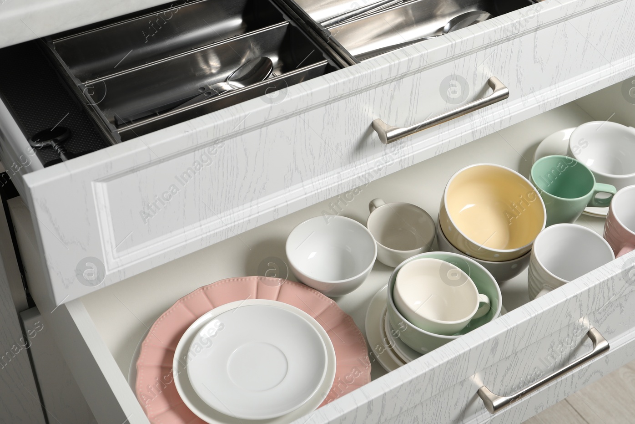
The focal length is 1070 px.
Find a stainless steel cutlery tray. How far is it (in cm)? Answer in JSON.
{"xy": [182, 58], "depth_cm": 108.2}
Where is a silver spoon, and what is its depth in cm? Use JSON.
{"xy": [447, 28], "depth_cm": 119.1}
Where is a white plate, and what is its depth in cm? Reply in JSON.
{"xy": [562, 150], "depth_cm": 132.8}
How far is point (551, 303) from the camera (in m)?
1.011
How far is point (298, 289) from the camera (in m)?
1.144
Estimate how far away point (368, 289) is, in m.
1.180
